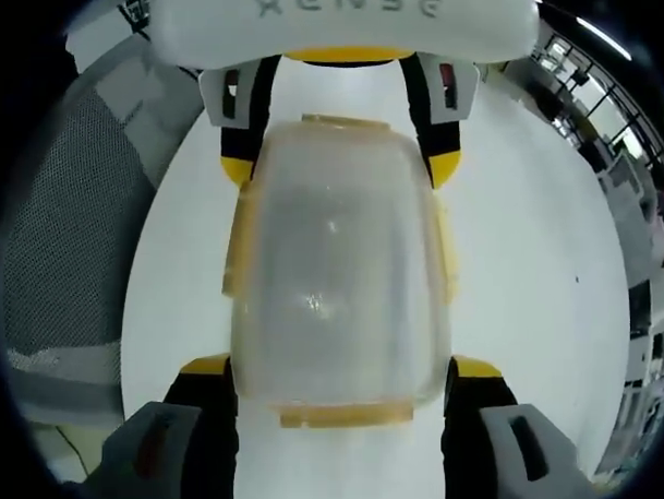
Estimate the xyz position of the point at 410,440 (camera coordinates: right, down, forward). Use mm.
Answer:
(65, 158, 135)

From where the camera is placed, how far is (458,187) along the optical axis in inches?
8.90

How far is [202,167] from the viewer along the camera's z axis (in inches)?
8.11

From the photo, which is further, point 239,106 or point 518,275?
point 518,275

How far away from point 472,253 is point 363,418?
7.18 inches

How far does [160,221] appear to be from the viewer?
18.2 centimetres

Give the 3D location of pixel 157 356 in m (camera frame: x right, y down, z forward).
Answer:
(-0.151, 0.090, 0.140)

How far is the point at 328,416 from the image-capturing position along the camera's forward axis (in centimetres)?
9.0

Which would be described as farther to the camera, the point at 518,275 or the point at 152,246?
the point at 518,275

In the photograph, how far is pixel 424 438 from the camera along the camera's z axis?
13.6cm

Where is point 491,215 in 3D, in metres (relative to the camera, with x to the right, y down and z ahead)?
(0.182, -0.041, 0.219)

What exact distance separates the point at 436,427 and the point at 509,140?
0.448 meters

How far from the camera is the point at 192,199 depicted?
0.193 metres

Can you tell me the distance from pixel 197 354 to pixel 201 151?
0.209m

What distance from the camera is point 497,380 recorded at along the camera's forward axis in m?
0.065

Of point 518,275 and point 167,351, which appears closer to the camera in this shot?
point 167,351

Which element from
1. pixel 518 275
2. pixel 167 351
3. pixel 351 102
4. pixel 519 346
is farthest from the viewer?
pixel 351 102

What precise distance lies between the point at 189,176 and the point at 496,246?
337 mm

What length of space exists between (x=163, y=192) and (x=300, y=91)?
0.714ft

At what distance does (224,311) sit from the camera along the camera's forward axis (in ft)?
0.531

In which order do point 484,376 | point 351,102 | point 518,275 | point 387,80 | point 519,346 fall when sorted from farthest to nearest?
point 387,80, point 351,102, point 518,275, point 519,346, point 484,376

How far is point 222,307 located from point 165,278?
6.5cm

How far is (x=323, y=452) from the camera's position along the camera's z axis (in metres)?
0.129
